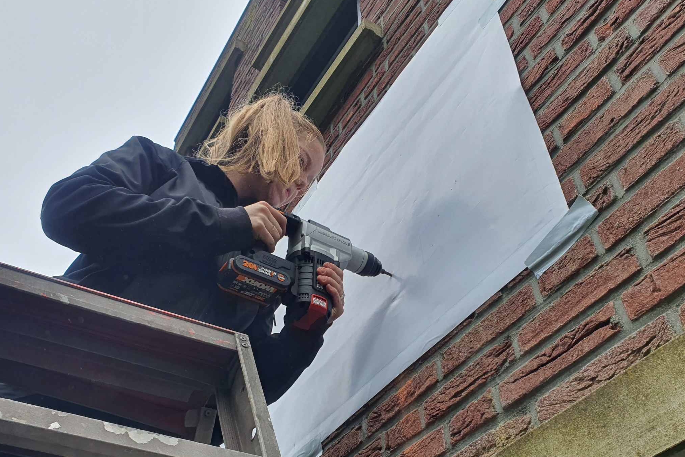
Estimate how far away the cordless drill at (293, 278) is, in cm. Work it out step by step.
Opposite edges: (217, 283), (390, 274)
Real size ≈ 31.4 cm
Size in the image = sqrt((390 - 217)^2 + (283 - 274)^2) = 173 px
Focal length ≈ 650 px
Depth = focal length * real size / size in the image = 650 * 31.4 / 173 = 118.0 cm
